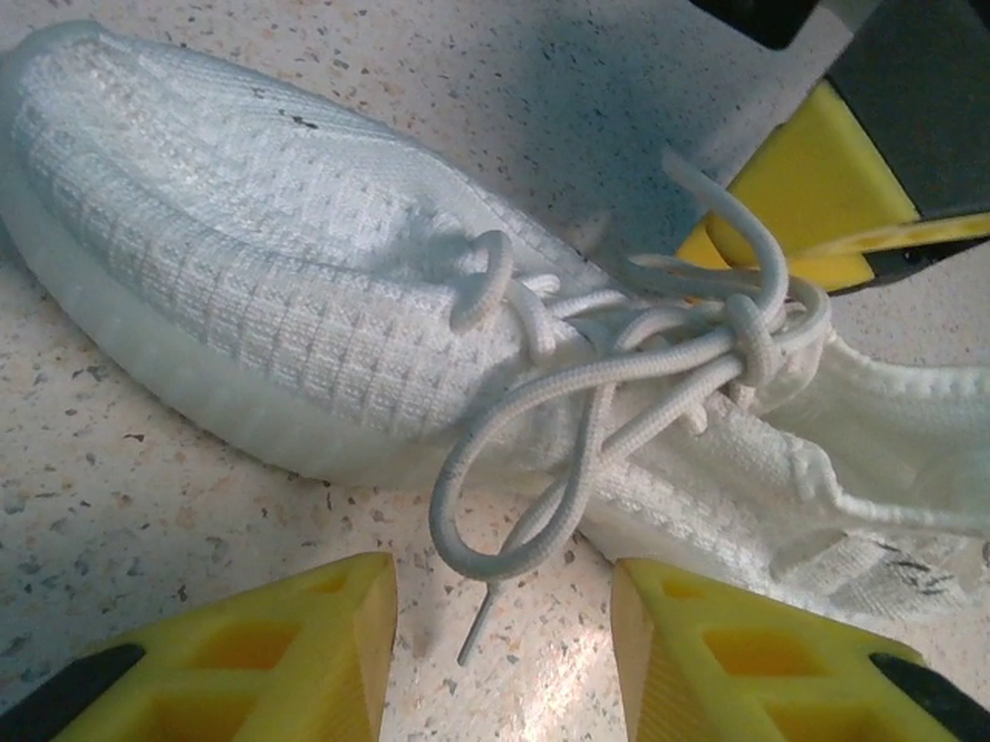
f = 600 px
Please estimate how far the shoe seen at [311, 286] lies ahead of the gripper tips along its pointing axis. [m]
0.035 metres
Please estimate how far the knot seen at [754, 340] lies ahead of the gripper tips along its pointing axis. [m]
0.037 metres
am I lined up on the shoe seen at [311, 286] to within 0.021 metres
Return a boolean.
false
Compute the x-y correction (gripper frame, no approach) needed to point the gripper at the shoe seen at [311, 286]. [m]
left 0.035 metres, then up 0.037 metres
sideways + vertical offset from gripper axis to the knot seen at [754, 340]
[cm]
right 4.7 centimetres, then up 2.6 centimetres
